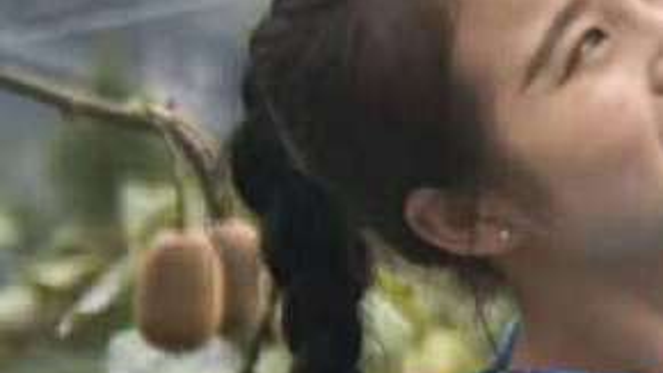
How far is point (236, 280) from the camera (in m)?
3.974
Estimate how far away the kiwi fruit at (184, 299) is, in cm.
390.1
